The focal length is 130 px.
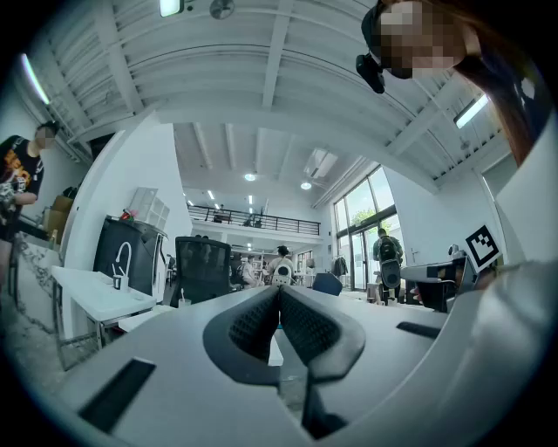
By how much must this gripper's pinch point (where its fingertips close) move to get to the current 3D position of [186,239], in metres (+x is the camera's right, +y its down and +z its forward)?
(-0.753, 0.086, 0.818)

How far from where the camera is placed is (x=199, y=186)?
6.79 meters

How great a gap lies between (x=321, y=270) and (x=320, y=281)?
574.2 centimetres

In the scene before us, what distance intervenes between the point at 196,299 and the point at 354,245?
6.08 meters

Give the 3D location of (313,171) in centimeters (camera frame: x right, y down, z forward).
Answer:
(149.0, -221.0, 545.8)

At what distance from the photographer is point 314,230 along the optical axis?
775.2 centimetres

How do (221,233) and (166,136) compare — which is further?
(221,233)

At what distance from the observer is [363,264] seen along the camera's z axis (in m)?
4.73

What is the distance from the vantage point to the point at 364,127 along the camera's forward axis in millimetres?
1468

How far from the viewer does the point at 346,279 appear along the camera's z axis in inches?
213.25

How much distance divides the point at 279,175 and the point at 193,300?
7.46 metres

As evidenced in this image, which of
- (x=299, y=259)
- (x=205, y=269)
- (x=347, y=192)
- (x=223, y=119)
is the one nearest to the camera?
(x=205, y=269)

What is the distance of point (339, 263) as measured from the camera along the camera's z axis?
5495mm

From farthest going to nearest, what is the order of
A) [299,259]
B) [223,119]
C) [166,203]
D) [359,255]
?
[299,259] → [359,255] → [166,203] → [223,119]

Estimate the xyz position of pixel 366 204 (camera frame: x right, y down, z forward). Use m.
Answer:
(3.670, -0.735, 4.949)

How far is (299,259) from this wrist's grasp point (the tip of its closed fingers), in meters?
8.10

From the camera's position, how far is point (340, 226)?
657.6cm

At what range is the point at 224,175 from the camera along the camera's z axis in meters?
7.21

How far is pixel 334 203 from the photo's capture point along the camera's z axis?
23.394 ft

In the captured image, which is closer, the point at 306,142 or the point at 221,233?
the point at 306,142

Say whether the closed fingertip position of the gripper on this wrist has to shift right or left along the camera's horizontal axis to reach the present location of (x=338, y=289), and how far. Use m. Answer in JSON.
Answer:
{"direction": "right", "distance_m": 0.888}

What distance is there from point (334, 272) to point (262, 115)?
617.5 cm

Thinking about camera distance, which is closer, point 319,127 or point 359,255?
point 319,127

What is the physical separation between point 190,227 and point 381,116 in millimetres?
6036

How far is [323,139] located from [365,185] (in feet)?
15.81

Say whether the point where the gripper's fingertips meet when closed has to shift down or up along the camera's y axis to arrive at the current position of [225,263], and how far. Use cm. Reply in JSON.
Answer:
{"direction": "down", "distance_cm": 26.7}

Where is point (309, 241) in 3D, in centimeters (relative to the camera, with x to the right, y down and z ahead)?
(177.6, 111.2, 748.6)
